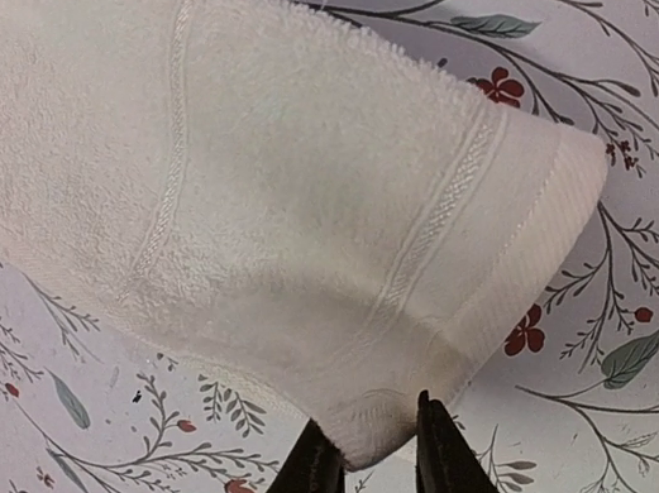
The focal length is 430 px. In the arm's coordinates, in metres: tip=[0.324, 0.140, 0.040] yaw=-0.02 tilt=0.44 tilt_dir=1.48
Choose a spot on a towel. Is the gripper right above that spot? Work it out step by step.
Towel: at (283, 201)
Where the gripper would land: (375, 365)
Error right in the picture ≈ -0.024 m
Error up in the picture ≈ 0.053 m
Picture right, in the arm's axes = (cos(yaw), sin(yaw)) = (cos(-0.02), sin(-0.02)) = (1.000, -0.020)
Picture up, in the arm's axes = (-sin(yaw), cos(yaw)) = (0.020, 1.000)
Move = error right × picture right + error up × picture up = -0.024 × (1.000, -0.020) + 0.053 × (0.020, 1.000) = (-0.023, 0.053) m
Goal = tip + move = (0.324, 0.140) + (-0.023, 0.053) = (0.301, 0.193) m
Distance to move = √((-0.023)² + 0.053²) = 0.058 m
Lined up (within 0.02 m)? 0.058 ≥ 0.02, so no
